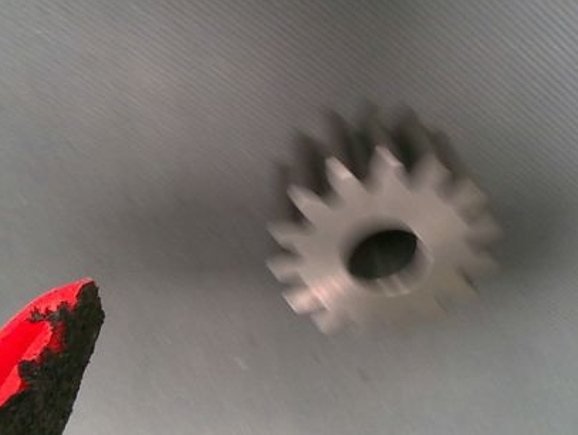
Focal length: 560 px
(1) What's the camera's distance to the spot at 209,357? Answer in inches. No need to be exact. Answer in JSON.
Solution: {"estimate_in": 6}
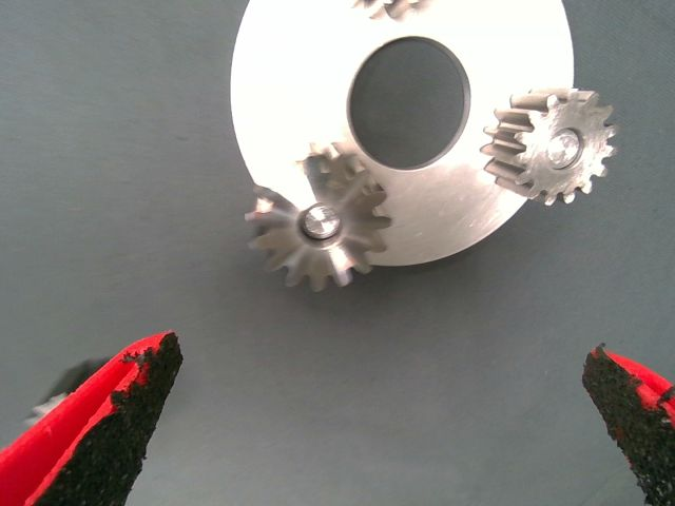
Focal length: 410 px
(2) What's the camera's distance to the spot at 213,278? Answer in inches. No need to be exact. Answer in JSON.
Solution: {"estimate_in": 7}
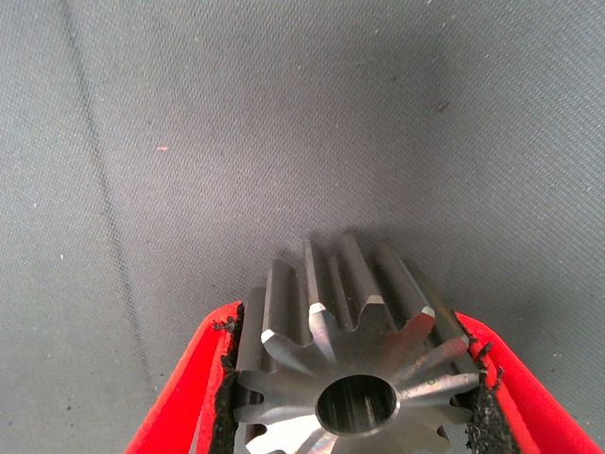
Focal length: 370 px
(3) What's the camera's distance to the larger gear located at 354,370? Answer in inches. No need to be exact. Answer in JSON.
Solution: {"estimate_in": 3}
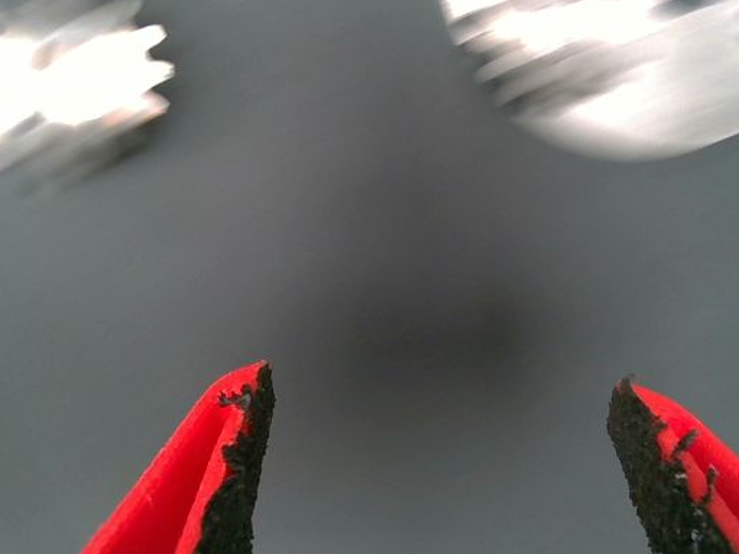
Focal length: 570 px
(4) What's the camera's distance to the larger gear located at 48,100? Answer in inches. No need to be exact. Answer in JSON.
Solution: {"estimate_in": 6}
